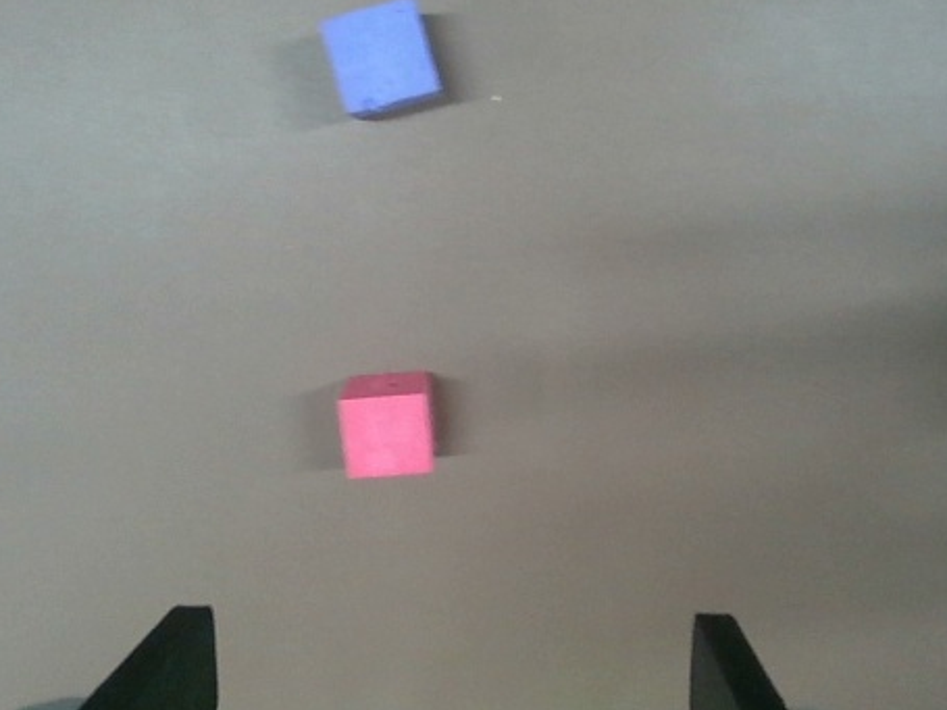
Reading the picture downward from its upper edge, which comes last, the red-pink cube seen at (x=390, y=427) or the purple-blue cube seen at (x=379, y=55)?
the red-pink cube

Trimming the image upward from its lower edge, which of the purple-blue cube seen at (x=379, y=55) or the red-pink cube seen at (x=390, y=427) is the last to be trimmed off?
the purple-blue cube

